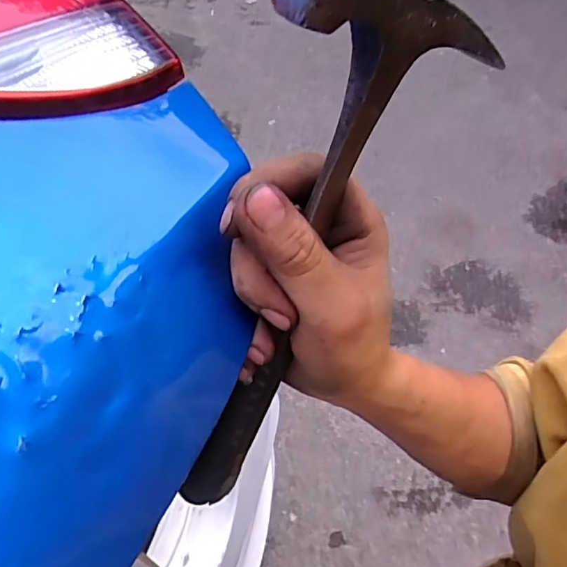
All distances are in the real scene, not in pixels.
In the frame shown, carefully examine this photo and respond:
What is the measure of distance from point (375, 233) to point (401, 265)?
1.77m

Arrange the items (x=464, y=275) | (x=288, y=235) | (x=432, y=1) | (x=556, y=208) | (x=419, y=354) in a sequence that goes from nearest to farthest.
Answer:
(x=432, y=1) < (x=288, y=235) < (x=419, y=354) < (x=464, y=275) < (x=556, y=208)

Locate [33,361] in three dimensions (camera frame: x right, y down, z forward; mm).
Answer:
(-75, 23, 162)

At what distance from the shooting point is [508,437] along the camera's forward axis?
0.34m

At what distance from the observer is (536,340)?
1625mm

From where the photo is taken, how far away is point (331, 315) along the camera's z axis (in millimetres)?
216

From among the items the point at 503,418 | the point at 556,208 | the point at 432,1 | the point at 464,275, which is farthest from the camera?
the point at 556,208

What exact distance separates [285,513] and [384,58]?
4.707 ft

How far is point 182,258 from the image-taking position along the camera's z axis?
21.7 cm

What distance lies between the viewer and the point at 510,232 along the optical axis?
6.582ft

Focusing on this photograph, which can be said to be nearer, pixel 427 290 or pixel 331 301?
pixel 331 301

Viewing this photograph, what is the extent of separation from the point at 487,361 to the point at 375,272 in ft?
4.91

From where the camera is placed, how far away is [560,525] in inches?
12.47

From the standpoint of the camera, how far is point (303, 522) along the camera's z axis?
1431mm

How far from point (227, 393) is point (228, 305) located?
0.04 meters

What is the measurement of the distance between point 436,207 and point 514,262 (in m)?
0.40

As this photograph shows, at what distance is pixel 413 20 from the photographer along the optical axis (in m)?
0.17

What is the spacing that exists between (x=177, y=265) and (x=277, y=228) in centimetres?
4.4

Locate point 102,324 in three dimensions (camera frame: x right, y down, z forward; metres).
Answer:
(-0.061, 0.014, 0.180)

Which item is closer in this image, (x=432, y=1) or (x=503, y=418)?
(x=432, y=1)

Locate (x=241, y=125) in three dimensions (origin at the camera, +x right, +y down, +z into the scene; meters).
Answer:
(-0.209, -0.785, 2.592)

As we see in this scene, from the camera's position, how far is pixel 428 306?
6.008 feet

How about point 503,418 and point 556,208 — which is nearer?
point 503,418
